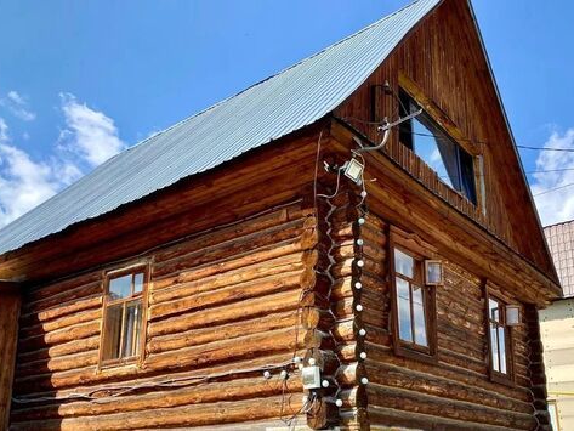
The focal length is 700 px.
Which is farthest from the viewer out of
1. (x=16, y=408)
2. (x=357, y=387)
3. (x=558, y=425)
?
(x=558, y=425)

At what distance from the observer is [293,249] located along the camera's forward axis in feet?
28.2

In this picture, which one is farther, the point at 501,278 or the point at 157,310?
the point at 501,278

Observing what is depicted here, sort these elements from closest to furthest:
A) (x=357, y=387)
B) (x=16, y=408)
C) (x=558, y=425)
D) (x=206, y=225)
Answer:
(x=357, y=387), (x=206, y=225), (x=16, y=408), (x=558, y=425)

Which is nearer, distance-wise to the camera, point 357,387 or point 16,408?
point 357,387

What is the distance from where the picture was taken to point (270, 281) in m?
8.72

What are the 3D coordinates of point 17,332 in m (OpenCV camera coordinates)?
(-4.87, 2.11, 12.69)

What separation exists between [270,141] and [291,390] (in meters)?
2.90

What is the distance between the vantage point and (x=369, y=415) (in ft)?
26.0

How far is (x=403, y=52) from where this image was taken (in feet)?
36.1

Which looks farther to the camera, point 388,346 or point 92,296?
point 92,296

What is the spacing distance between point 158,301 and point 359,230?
336 centimetres

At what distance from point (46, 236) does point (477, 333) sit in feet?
23.7

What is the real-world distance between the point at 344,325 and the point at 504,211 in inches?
273

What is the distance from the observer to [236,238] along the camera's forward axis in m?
9.37

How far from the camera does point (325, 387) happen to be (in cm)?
766

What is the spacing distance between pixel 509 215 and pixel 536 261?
4.31 ft

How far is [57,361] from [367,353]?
231 inches

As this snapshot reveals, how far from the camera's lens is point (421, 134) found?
1130cm

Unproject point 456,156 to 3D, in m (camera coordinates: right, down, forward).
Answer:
(3.02, -1.06, 12.41)

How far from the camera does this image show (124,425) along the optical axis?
9925mm

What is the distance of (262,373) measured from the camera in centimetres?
841

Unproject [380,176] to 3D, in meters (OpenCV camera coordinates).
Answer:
(1.21, -0.50, 9.08)
